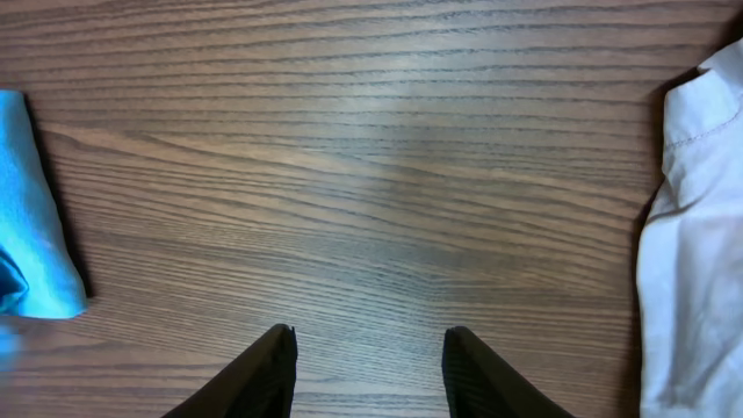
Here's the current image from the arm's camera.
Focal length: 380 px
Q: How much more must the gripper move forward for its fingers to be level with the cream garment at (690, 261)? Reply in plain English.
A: Approx. 106 millimeters.
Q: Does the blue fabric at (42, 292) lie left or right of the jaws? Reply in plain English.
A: Looks like left.
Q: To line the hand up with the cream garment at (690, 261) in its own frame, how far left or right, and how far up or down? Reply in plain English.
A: The gripper should go 179 millimeters to the right and 43 millimeters down.
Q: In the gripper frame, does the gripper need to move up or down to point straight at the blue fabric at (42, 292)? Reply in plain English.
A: In the gripper frame, pointing straight at the blue fabric at (42, 292) requires the gripper to move down.
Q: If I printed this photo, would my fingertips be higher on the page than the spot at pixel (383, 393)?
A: Yes.
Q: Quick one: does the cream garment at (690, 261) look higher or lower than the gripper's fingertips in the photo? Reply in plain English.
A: In the photo, the cream garment at (690, 261) appears higher than the gripper's fingertips.
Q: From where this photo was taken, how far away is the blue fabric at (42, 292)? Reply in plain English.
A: Close to 255 millimeters.
